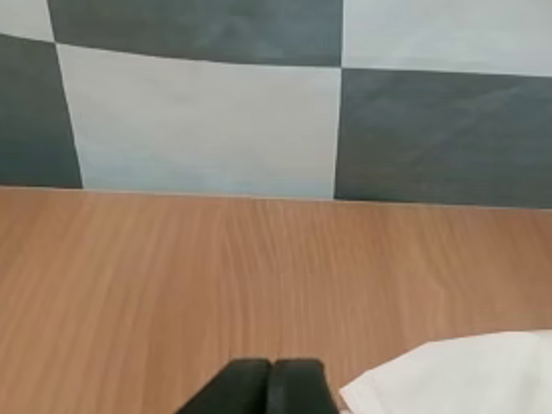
### Compute the depth of the spot at 334,7 in camera coordinates. A rough figure will do.
Close to 42 cm.

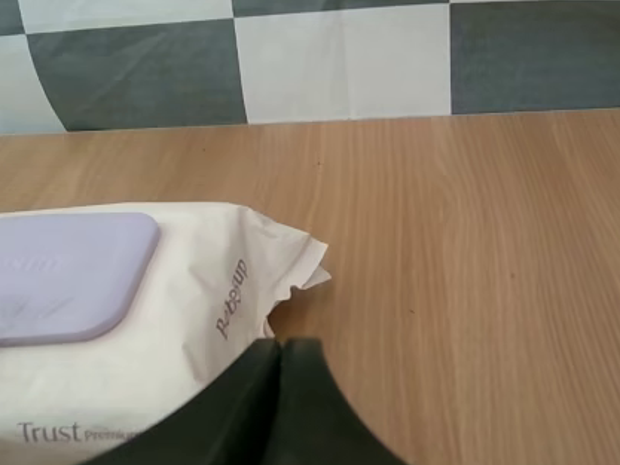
### Compute the depth of the spot at 531,8 in camera coordinates. A rough figure will do.
Close to 37 cm.

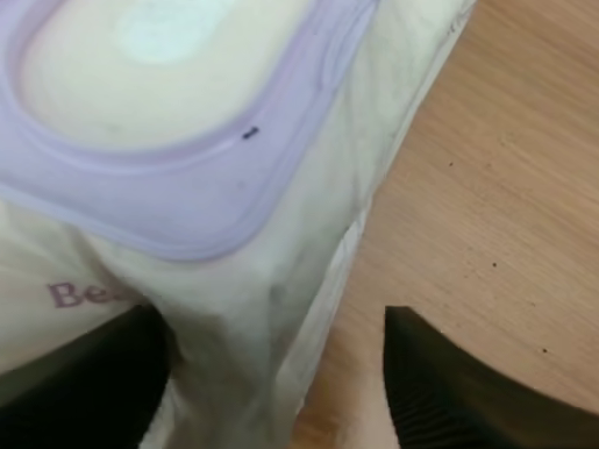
### Compute the depth of the spot at 494,75 in camera coordinates. A rough figure will do.
Close to 20 cm.

